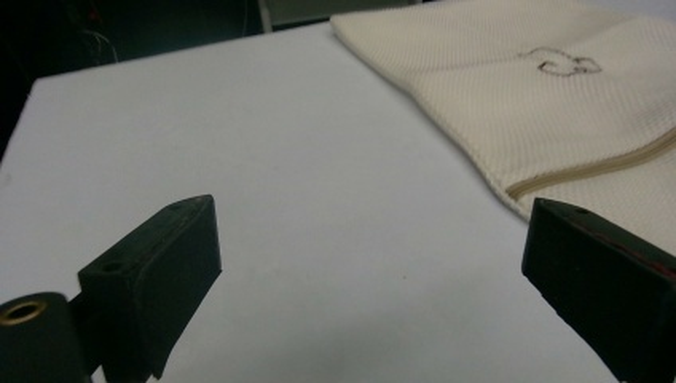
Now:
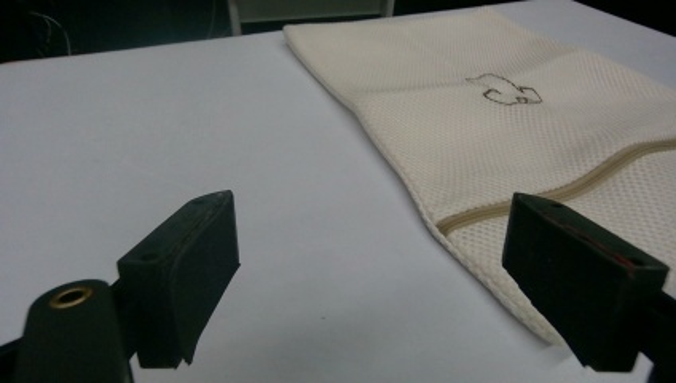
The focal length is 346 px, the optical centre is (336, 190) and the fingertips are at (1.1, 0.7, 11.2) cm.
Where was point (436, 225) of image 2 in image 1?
[504, 191]
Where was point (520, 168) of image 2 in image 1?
[586, 135]
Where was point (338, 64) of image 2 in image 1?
[388, 49]
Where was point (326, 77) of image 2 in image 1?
[377, 61]
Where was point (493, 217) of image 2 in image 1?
[563, 182]
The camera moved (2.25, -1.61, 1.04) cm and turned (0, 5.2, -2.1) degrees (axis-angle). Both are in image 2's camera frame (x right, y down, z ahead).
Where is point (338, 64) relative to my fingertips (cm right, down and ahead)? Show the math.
Same point in image 1: (388, 49)
Lens distortion: small
With the camera's turn undone = (388, 49) rotated by (0, -5.2, 2.1) degrees = (361, 52)
Parallax in x = 361 - 338 = 23 px
Pixels from centre = 361 - 336 = 25 px
Depth = (focal length · move right - pixels from centre · move ahead) / parallax = (346 · 2.25 - 25 · 1.04) / 23 = (778.5 - 26) / 23 = 752.5 / 23 = 32.7 cm
Right of the camera = (x - centre x) · depth / focal length = (338 - 336) · 32.7 / 346 = 0.2 cm
Down from the camera = (y - centre y) · depth / focal length = (64 - 190) · 32.7 / 346 = -11.9 cm
From the fingertips = (right, down, depth) - fingertips = (0.2, -11.9, 32.7) - (1.1, 0.7, 11.2) = (-0.9, -12.6, 21.5) cm
Between the fingers? no
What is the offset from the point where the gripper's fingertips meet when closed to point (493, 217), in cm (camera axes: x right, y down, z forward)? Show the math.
Same point in image 1: (563, 182)
Lens distortion: small
With the camera's turn undone = (563, 182) rotated by (0, -5.2, 2.1) degrees = (521, 190)
Parallax in x = 521 - 493 = 28 px
Pixels from centre = 521 - 336 = 185 px
Depth = (focal length · move right - pixels from centre · move ahead) / parallax = (346 · 2.25 - 185 · 1.04) / 28 = (778.5 - 192.4) / 28 = 586.1 / 28 = 20.9 cm
Right of the camera = (x - centre x) · depth / focal length = (493 - 336) · 20.9 / 346 = 9.5 cm
Down from the camera = (y - centre y) · depth / focal length = (217 - 190) · 20.9 / 346 = 1.6 cm
From the fingertips = (right, down, depth) - fingertips = (9.5, 1.6, 20.9) - (1.1, 0.7, 11.2) = (8.4, 0.9, 9.7) cm
Between the fingers? no
